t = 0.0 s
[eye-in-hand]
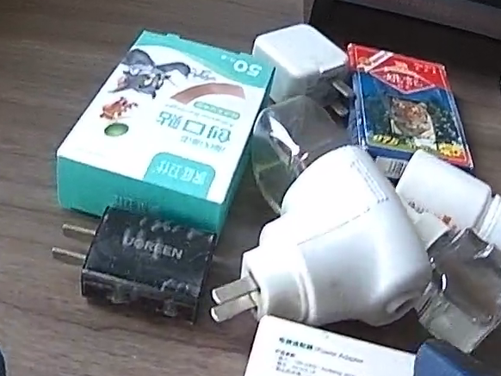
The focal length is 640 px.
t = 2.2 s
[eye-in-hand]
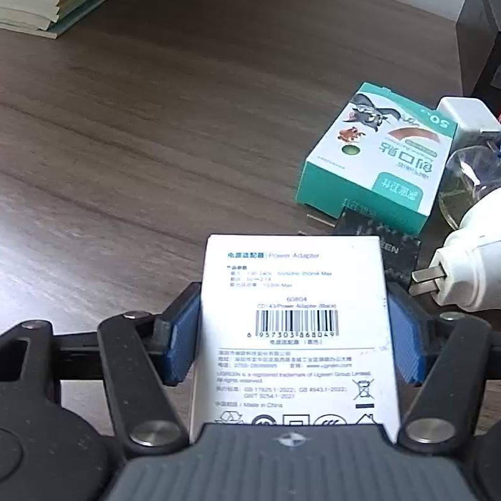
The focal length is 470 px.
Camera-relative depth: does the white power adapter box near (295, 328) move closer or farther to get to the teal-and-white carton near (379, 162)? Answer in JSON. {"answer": "farther"}
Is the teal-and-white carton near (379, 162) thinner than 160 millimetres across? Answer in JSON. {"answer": true}
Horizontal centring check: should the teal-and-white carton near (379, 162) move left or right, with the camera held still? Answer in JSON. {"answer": "left"}
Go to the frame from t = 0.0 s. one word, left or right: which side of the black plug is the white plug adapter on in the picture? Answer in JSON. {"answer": "right"}
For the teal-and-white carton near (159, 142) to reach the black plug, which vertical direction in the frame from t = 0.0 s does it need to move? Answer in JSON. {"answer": "down"}
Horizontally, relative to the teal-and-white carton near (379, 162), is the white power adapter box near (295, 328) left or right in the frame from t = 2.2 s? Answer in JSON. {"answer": "left"}
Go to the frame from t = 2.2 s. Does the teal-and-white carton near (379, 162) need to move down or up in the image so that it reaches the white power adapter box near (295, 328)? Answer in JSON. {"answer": "down"}
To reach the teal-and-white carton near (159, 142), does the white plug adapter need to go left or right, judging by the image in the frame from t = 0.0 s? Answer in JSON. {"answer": "left"}
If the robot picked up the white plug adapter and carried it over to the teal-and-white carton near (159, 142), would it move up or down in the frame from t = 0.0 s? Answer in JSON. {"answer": "up"}
